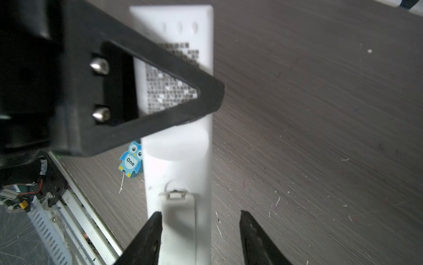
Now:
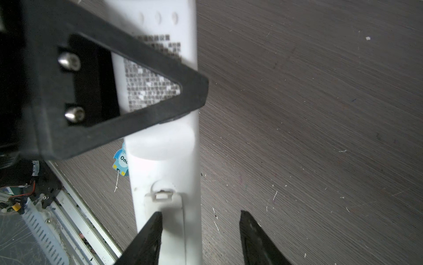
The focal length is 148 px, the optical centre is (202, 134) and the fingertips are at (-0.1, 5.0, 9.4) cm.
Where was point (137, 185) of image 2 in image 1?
[152, 184]
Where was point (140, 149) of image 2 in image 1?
[156, 149]
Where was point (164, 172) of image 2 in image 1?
[178, 173]
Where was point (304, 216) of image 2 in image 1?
[306, 223]
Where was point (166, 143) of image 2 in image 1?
[182, 146]
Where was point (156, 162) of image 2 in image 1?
[170, 162]
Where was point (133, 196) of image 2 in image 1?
[147, 195]
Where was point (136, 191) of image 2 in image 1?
[150, 190]
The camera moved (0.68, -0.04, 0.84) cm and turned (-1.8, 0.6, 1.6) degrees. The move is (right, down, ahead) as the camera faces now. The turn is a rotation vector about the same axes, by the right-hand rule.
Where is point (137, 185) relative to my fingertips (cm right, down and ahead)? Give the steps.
Same point in image 1: (152, 184)
Lens distortion: small
With the camera's turn undone = (152, 184) rotated by (1.8, -0.6, -1.6) degrees = (152, 180)
Disparity in x = 152 - 137 = 15 px
Pixels from centre = 152 - 202 = -50 px
Depth = (focal length * move right - pixels from centre * move ahead) / disparity = (148 * 0.68 - (-50) * 0.84) / 15 = (100.64 - (-42)) / 15 = 142.64 / 15 = 9.5 cm
Right of the camera ~ -4.1 cm
Down from the camera ~ 3.1 cm
From the fingertips = (right, down, depth) - fingertips = (-4.1, 3.1, 9.5) - (-0.1, 5.0, 9.4) = (-4.0, -1.9, 0.1) cm
Would the fingertips close on that exact spot? maybe
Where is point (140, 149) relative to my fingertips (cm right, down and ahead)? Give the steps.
Same point in image 1: (156, 149)
Lens distortion: small
With the camera's turn undone = (156, 149) rotated by (1.8, -0.6, -1.6) degrees = (155, 146)
Disparity in x = 155 - 140 = 15 px
Pixels from centre = 155 - 202 = -47 px
Depth = (focal length * move right - pixels from centre * move ahead) / disparity = (148 * 0.68 - (-47) * 0.84) / 15 = (100.64 - (-39.48)) / 15 = 140.12 / 15 = 9.3 cm
Right of the camera = (x - centre x) * depth / focal length = (140 - 202) * 9.3 / 148 = -3.9 cm
Down from the camera = (y - centre y) * depth / focal length = (149 - 134) * 9.3 / 148 = 0.9 cm
From the fingertips = (right, down, depth) - fingertips = (-3.9, 0.9, 9.3) - (-0.1, 5.0, 9.4) = (-3.8, -4.1, -0.1) cm
Would the fingertips close on that exact spot? no
